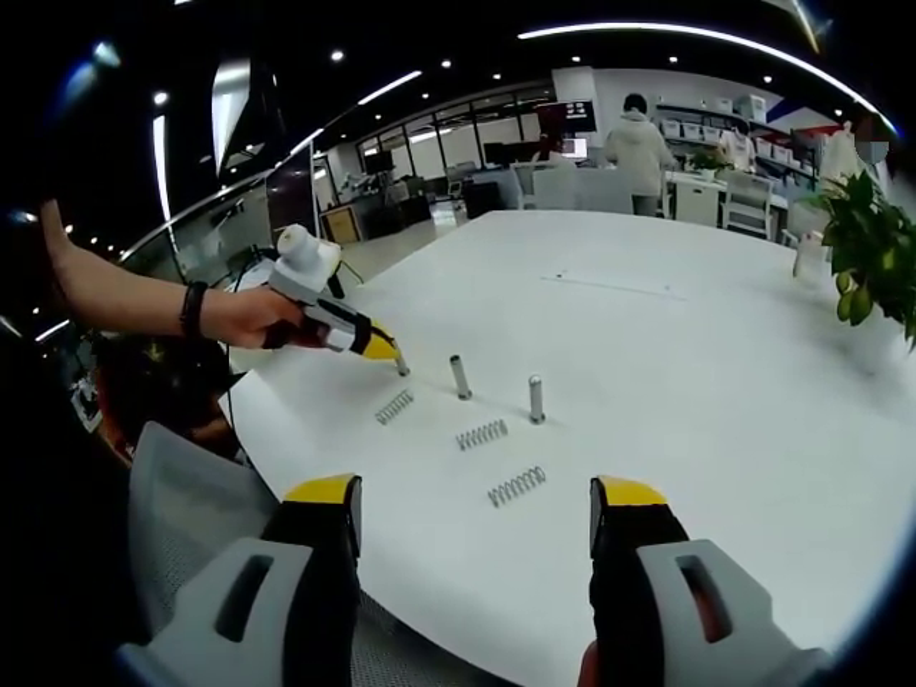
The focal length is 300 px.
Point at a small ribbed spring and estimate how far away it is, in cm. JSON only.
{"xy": [405, 397], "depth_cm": 37.6}
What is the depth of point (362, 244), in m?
4.453
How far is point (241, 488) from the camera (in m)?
0.265
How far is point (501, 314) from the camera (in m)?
0.495
